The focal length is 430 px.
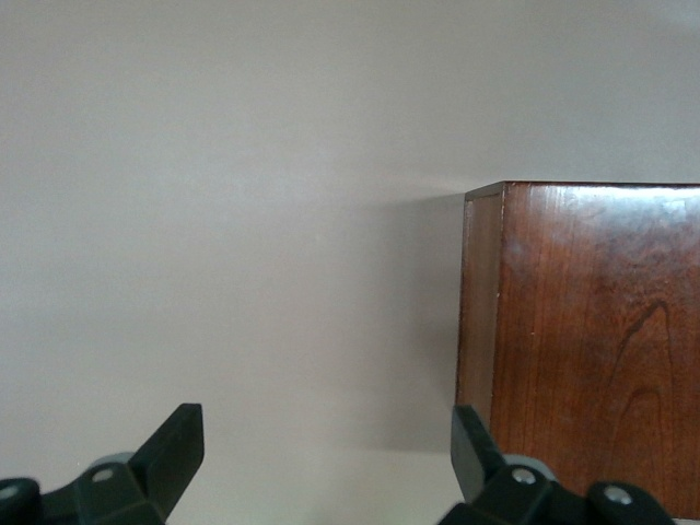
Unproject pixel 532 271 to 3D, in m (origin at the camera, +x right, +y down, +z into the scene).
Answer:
(0.177, 0.004, 0.419)

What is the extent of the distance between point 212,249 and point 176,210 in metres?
0.083

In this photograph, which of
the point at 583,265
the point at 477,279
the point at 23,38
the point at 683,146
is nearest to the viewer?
the point at 583,265

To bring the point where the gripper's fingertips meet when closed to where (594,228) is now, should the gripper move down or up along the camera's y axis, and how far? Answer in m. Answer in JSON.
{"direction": "up", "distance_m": 0.100}

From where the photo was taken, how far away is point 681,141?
1.935 feet

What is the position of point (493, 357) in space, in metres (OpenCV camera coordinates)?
(0.144, 0.092, 0.433)

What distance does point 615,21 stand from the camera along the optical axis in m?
0.580

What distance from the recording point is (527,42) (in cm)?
59.1

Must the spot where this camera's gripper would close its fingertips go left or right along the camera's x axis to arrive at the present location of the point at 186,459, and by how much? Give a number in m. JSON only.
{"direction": "left", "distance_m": 0.044}

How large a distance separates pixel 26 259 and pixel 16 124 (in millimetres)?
215

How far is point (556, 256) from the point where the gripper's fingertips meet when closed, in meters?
0.336

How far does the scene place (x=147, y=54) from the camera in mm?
635

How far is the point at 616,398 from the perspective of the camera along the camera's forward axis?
0.427 metres

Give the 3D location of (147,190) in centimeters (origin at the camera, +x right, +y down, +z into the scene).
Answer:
(-32.2, -11.9, 65.9)

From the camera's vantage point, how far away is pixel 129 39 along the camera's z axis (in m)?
0.635

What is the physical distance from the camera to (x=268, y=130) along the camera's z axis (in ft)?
2.080

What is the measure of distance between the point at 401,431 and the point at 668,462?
348 millimetres

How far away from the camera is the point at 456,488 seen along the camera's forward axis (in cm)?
67.2

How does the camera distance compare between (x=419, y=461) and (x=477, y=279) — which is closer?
(x=477, y=279)

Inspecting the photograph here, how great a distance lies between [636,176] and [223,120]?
1.993 feet

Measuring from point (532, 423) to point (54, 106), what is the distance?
80.2 centimetres

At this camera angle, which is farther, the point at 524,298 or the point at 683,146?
the point at 683,146

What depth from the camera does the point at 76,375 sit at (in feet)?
2.306

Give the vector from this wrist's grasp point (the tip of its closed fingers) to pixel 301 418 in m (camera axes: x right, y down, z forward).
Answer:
(-0.073, 0.181, 0.516)

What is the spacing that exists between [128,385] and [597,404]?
68.0 cm

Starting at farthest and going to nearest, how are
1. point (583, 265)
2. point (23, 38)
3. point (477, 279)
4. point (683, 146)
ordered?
point (23, 38) → point (683, 146) → point (477, 279) → point (583, 265)

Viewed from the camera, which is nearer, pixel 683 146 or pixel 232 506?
pixel 683 146
